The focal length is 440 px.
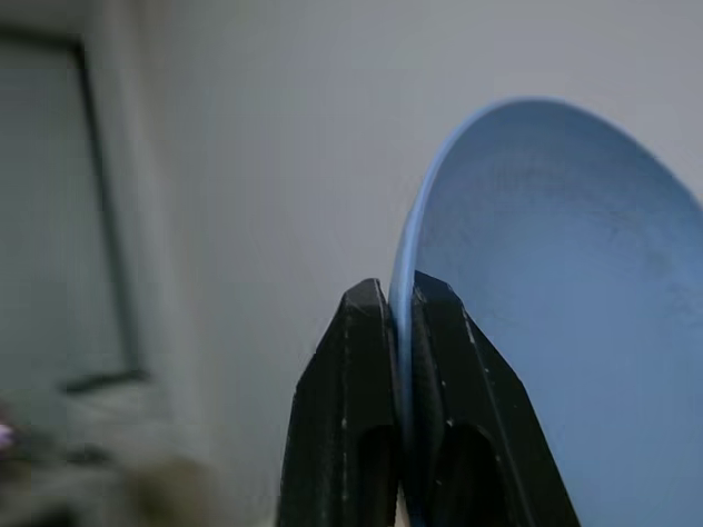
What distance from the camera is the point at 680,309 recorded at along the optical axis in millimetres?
173

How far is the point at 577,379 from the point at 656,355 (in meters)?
0.043

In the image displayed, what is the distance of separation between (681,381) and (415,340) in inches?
5.59

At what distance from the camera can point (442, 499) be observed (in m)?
0.062

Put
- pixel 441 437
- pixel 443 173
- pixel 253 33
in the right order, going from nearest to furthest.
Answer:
1. pixel 441 437
2. pixel 443 173
3. pixel 253 33

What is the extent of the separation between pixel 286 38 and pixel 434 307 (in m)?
0.906

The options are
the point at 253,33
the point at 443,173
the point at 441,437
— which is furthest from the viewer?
the point at 253,33

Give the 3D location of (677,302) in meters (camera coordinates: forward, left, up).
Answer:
(0.173, -0.129, -0.016)

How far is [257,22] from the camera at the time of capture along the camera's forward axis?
882mm

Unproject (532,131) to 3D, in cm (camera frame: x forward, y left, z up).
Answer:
(14.3, -5.9, 4.3)

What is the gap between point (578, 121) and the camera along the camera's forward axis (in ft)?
0.507

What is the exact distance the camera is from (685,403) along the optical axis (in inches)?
6.14

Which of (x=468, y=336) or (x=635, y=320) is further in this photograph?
(x=635, y=320)

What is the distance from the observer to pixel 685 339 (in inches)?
6.72

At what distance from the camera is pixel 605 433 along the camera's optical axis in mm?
139

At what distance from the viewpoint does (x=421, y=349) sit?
0.072 m

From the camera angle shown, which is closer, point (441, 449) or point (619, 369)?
point (441, 449)

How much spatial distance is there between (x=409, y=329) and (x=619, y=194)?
0.440ft

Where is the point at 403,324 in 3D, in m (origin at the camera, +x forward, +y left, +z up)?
(0.077, -0.009, -0.011)

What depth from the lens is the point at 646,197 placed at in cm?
17.2

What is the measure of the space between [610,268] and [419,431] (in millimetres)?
129

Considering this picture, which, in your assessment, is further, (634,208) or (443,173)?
(634,208)
